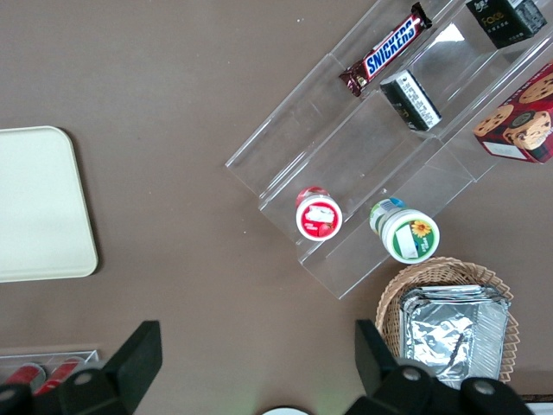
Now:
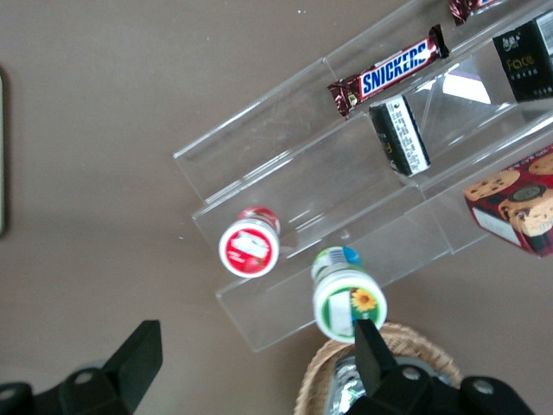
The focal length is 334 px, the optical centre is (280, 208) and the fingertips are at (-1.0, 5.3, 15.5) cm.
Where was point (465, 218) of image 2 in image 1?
[478, 151]
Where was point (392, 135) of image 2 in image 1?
[406, 102]
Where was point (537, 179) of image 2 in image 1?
[527, 107]
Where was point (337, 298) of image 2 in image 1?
[401, 231]
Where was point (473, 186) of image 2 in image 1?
[479, 125]
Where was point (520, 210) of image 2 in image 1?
[520, 133]
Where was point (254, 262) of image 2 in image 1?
[325, 227]
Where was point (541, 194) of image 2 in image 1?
[532, 117]
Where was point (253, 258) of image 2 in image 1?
[324, 223]
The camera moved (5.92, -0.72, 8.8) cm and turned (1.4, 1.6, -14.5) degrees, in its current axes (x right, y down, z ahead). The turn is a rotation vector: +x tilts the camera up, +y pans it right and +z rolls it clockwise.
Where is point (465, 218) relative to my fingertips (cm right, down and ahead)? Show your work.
Same point in image 1: (478, 151)
Lens distortion: small
With the camera's turn undone = (478, 151) rotated by (-1.4, -1.6, 14.5) degrees = (472, 209)
Parallax in y = 209 - 218 = -9 px, too small to triangulate
Depth ≈ 31.7 cm
Right of the camera ≈ 17.7 cm
Down from the camera ≈ 1.0 cm
From the fingertips = (right, down, depth) - fingertips = (17.7, 1.0, 31.7) - (-1.0, 5.3, 15.5) = (18.7, -4.3, 16.2) cm
Between the fingers? no
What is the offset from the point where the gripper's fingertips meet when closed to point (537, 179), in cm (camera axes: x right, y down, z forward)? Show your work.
Same point in image 1: (527, 107)
Lens distortion: small
With the camera's turn undone = (527, 107) rotated by (-1.4, -1.6, 14.5) degrees = (528, 180)
Parallax in x = 528 - 537 = -9 px, too small to triangulate
Depth ≈ 25.5 cm
Right of the camera ≈ 19.8 cm
Down from the camera ≈ -2.2 cm
From the fingertips = (right, down, depth) - fingertips = (19.8, -2.2, 25.5) - (-1.0, 5.3, 15.5) = (20.8, -7.5, 10.0) cm
Between the fingers? no
